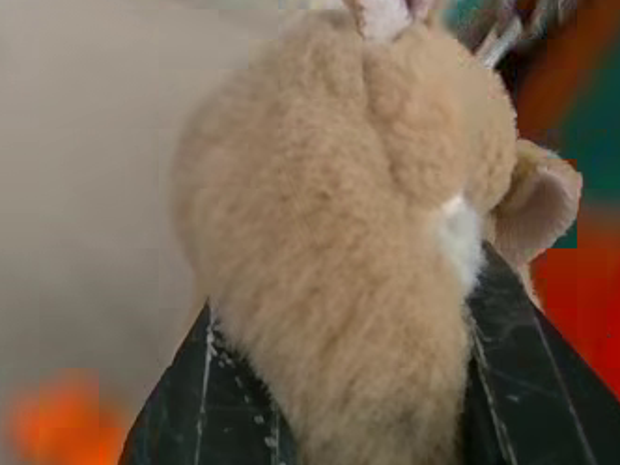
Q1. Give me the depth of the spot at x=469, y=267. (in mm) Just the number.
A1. 75

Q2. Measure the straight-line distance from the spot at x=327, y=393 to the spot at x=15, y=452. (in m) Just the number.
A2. 0.156

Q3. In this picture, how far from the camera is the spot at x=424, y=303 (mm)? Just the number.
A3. 66

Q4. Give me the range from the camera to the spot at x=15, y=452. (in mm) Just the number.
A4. 191

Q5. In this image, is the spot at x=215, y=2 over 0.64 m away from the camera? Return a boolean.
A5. false

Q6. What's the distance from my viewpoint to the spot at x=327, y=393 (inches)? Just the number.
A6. 2.5

